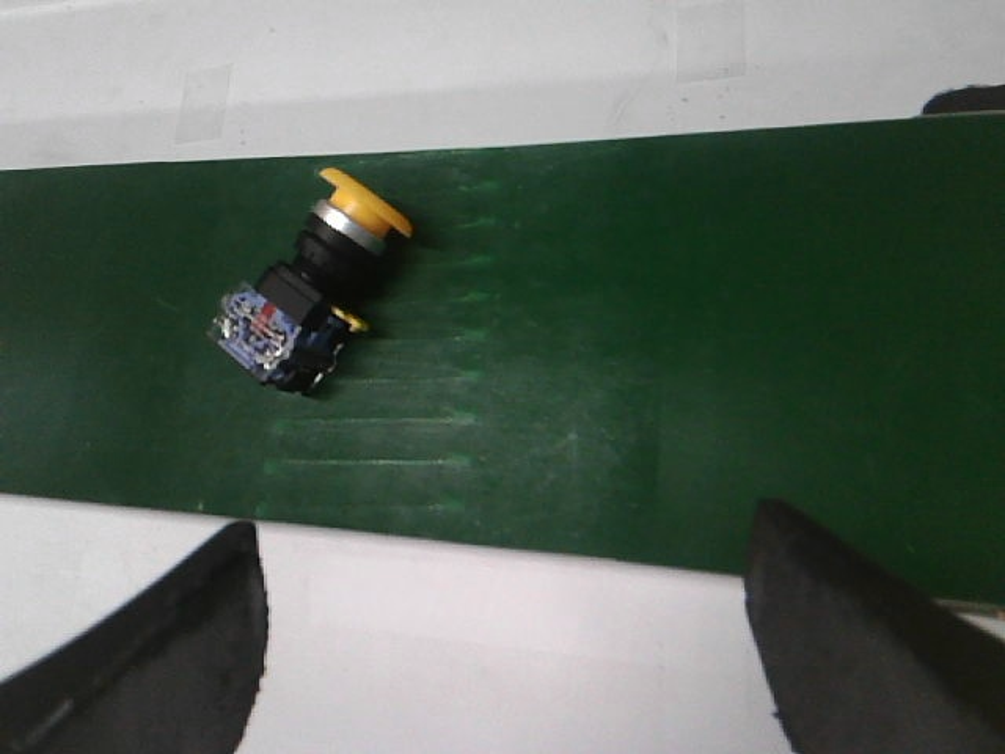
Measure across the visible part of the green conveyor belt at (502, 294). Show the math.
Actual span ~ 14.8 cm
Opposite edges: (502, 150), (502, 544)
Apparent span = 544 - 150 = 394 px
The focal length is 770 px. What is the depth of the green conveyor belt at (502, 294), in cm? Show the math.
Depth = focal length * actual span / apparent span = 770 * 14.8 / 394 = 28.9 cm
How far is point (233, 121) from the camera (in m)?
0.443
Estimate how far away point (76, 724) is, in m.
0.067
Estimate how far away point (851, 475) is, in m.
0.236
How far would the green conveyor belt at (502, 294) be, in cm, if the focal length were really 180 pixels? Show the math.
Depth = focal length * actual span / apparent span = 180 * 14.8 / 394 = 6.8 cm
